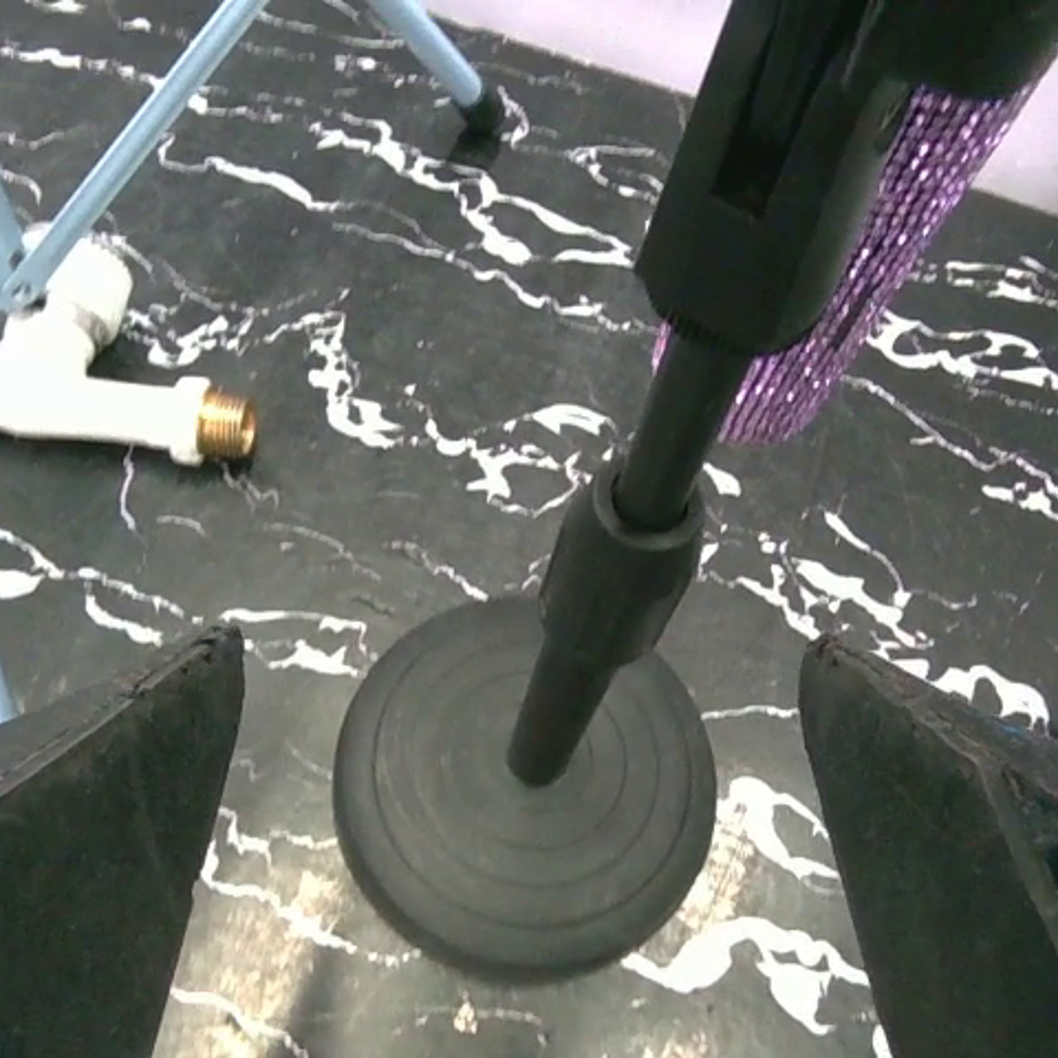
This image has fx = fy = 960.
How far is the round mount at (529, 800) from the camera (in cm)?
26.7
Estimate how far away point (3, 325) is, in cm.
33.7
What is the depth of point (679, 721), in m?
0.291
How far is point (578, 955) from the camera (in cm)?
24.6
